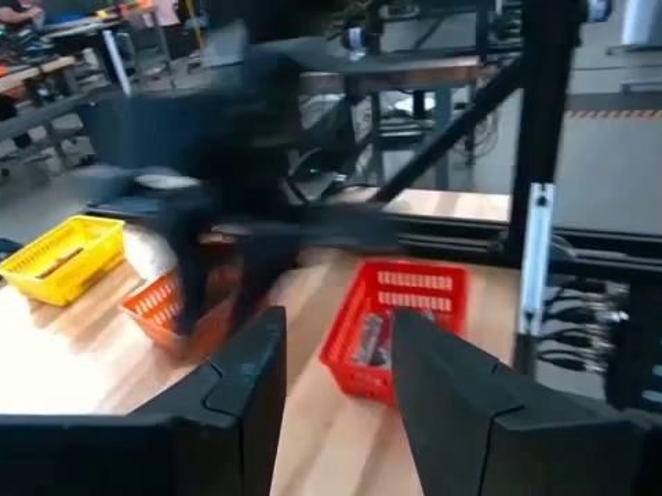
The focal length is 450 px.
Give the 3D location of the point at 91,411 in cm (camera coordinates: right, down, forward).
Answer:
(-23.9, 16.3, 42.7)

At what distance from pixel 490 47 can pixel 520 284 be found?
1.231 metres

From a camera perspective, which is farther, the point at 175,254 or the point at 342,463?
the point at 342,463

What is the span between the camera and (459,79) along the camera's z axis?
4.645ft

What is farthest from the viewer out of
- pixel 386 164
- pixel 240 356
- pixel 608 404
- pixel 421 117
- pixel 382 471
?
pixel 421 117

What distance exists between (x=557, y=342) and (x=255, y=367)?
0.594 metres

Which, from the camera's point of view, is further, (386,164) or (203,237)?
(386,164)

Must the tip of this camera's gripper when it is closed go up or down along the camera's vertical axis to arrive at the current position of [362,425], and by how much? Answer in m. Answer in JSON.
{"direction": "down", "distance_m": 0.132}

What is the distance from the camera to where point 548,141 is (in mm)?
439

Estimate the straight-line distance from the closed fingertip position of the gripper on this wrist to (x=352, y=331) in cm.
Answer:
34.2

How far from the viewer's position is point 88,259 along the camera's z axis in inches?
23.58

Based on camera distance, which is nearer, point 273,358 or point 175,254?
point 273,358

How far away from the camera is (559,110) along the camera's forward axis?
16.58 inches

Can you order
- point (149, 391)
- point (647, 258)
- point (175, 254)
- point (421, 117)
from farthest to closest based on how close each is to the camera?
point (421, 117) → point (647, 258) → point (149, 391) → point (175, 254)

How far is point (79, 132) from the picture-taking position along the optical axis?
151.30 inches

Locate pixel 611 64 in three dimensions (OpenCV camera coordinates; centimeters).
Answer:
(241.5, -159.0, 399.6)

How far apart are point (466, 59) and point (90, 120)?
9.682 feet

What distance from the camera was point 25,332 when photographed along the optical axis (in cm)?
54.4

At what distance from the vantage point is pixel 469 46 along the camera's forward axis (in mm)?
1514

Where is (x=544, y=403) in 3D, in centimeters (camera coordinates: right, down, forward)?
(2.9, 2.1, 6.3)

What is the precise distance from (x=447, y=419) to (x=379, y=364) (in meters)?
0.361

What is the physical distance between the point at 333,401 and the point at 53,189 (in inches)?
143.89

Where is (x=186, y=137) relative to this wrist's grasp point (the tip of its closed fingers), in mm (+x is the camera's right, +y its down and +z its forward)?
(-57, -62, 55)

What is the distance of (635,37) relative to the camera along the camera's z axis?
13.075 feet

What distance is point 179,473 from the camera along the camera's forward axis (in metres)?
0.034

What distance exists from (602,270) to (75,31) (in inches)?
173.25

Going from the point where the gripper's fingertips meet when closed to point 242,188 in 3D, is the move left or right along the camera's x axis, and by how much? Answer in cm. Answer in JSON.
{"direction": "left", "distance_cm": 4.6}
